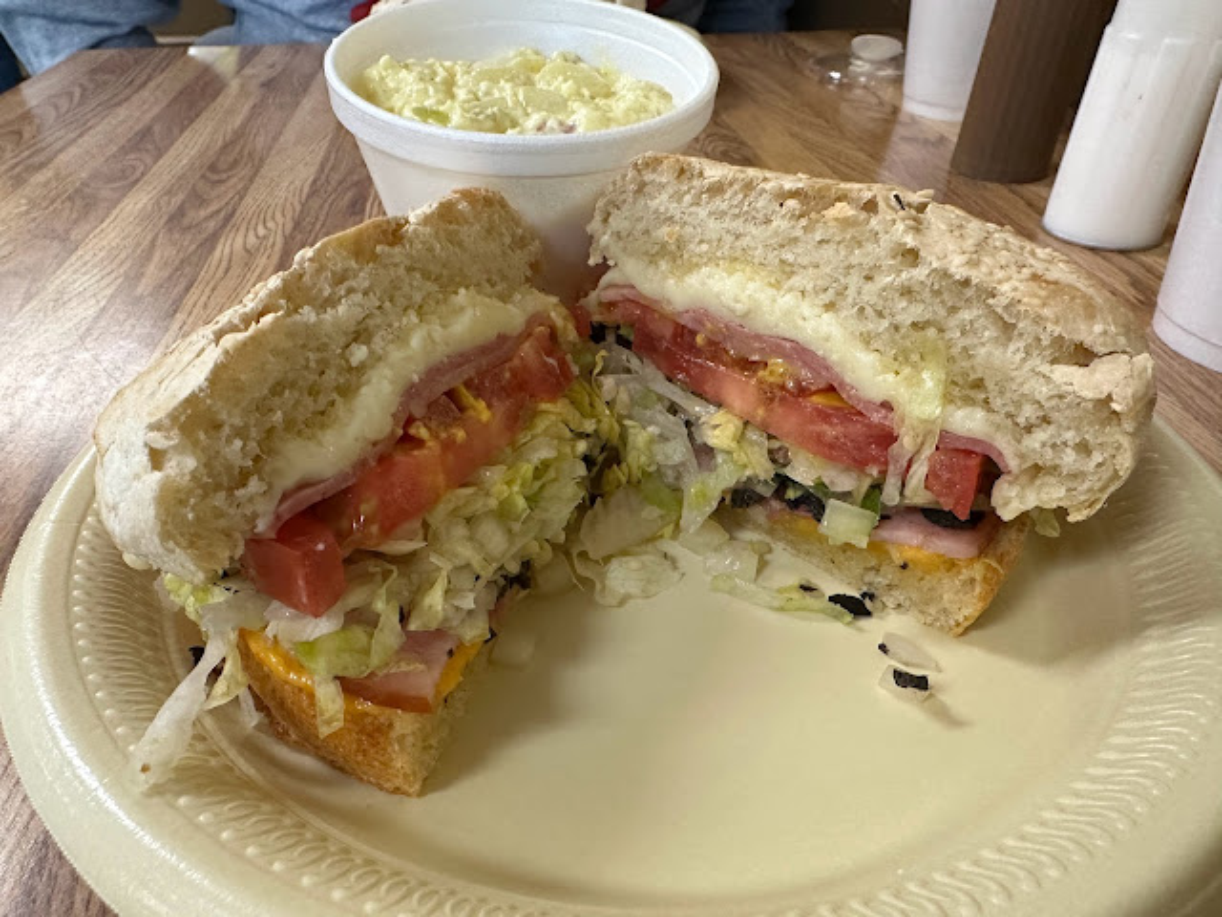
Need to know how long the red tomato at x=795, y=407 is before moving on. Reply in plain English. Answer: The longest measurement of the red tomato at x=795, y=407 is around 8.4 cm.
Compute the norm of the vector from the seeded roll crust at x=304, y=377 to the sliced ham at x=772, y=350. Reply in plain English. Answer: Between the seeded roll crust at x=304, y=377 and the sliced ham at x=772, y=350, the distance is 10.3 cm.
